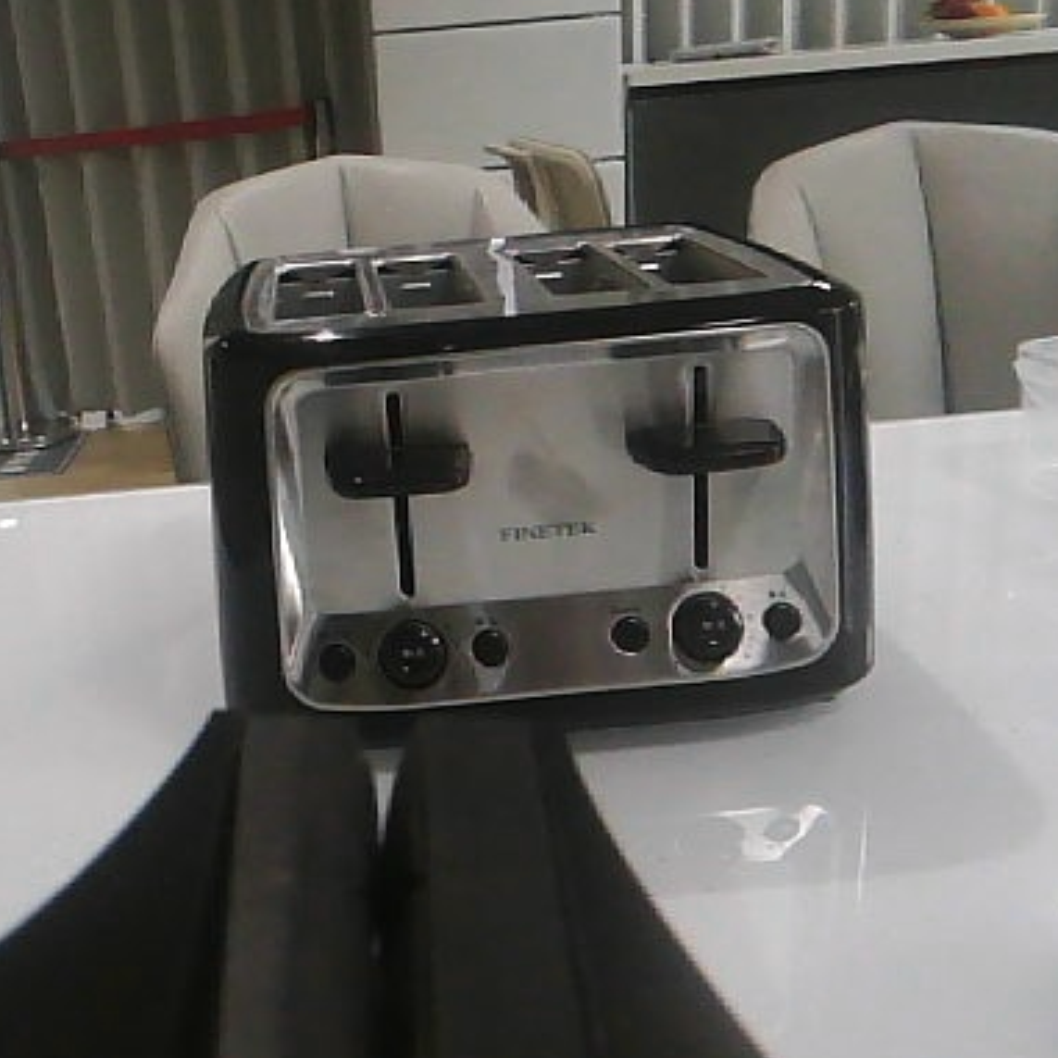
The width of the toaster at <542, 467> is 0.248 m.
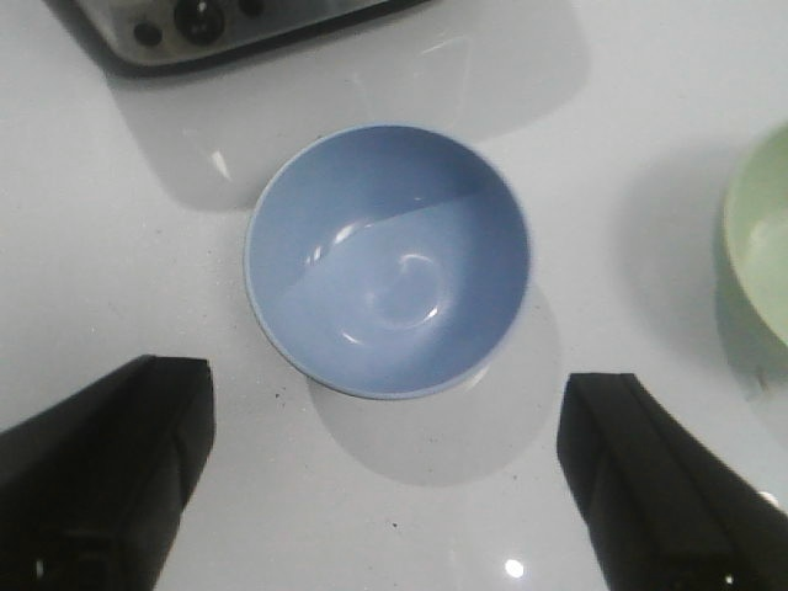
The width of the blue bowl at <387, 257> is 0.130 m.
